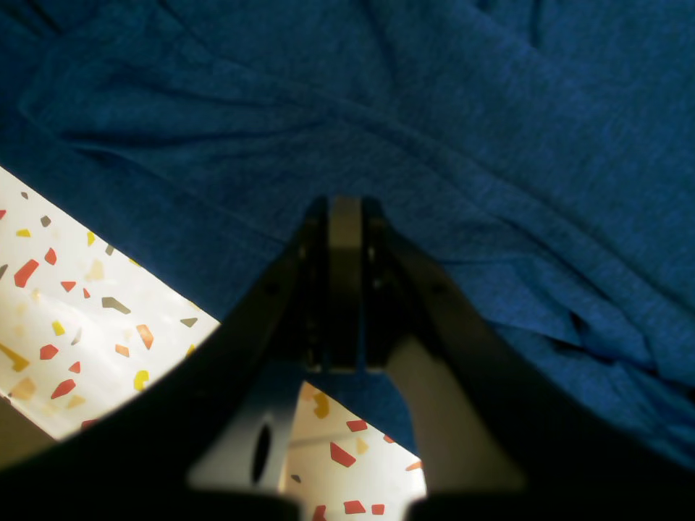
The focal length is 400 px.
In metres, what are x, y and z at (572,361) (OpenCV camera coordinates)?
(0.090, 0.040, 0.157)

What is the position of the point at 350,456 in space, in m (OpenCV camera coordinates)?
(0.002, 0.097, 0.195)

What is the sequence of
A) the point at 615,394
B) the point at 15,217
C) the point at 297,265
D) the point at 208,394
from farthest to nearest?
1. the point at 15,217
2. the point at 615,394
3. the point at 297,265
4. the point at 208,394

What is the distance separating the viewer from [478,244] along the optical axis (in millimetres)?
163

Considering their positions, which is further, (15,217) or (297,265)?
(15,217)

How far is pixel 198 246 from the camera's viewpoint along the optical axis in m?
0.198

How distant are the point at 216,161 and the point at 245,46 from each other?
57 mm

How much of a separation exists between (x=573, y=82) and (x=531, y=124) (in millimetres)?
23

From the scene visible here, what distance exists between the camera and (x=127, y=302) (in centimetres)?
21.5

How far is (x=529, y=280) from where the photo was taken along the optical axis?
15.6cm

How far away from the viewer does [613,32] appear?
15.8 centimetres

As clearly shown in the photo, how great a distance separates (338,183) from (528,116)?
3.34 inches

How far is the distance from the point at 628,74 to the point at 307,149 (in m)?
0.136

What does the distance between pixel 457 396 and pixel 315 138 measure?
0.478 ft

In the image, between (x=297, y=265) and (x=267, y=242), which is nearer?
(x=297, y=265)

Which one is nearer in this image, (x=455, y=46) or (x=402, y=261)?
(x=402, y=261)

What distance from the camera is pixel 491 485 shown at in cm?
5.3

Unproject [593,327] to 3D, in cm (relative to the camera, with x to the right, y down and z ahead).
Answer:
(9.2, 2.5, 14.6)

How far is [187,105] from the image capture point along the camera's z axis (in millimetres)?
190

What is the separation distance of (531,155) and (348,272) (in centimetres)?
11.5

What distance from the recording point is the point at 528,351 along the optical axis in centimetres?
16.3

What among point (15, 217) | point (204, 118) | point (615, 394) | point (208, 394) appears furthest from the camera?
point (15, 217)

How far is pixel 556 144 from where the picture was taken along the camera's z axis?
0.163m
